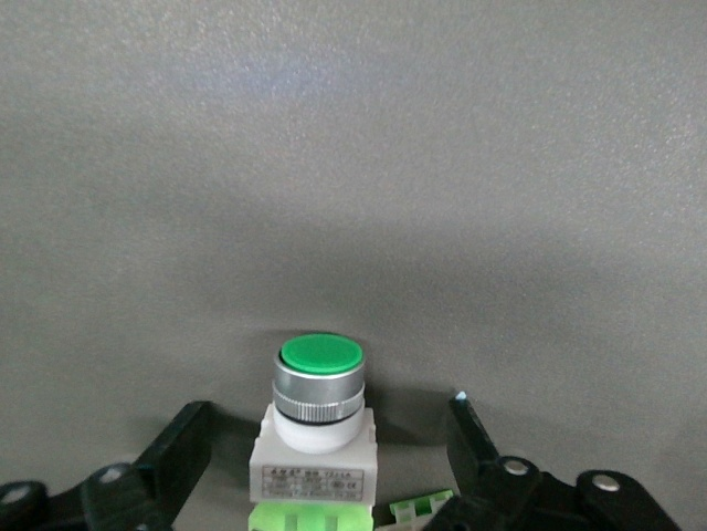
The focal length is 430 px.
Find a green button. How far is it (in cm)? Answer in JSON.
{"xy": [315, 353], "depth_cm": 12.5}
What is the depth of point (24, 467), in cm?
14.9
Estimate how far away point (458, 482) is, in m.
0.133
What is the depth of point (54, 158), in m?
0.124
